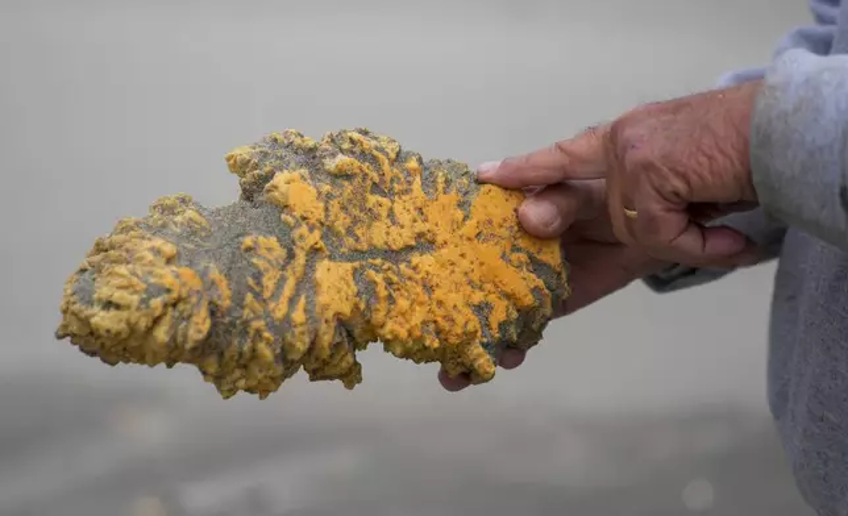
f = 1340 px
### How far back from the lens is the foam debris chunk (cm)?
74.1 centimeters.

### From the camera's point of view, is pixel (423, 180) more than 180 centimeters away? True or false?
False.

### How far off is pixel (464, 188) from whoever took this picture (cm)?
81.8 centimeters.

### What's the range from the camera to pixel (528, 236) (cm)?
81.8 centimeters.

### For the log: distance between pixel (528, 236) and the foam debris chunk at pixel (318, 271) (cm)?
14.6 centimeters.

### Would you say pixel (844, 299) lies more than 200 centimeters from where the camera is? True or false?
False.

